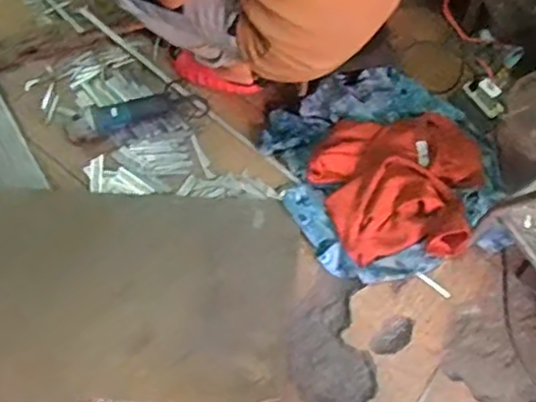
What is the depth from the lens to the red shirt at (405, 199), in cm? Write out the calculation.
Edges: (305, 178), (484, 178)
Real size parallel to the image plane ≈ 39.8 cm
Apparent size = 484 − 305 = 179 px
Focal length ≈ 630 px
Depth = focal length × real size ÷ apparent size = 630 × 39.8 ÷ 179 = 140.1 cm
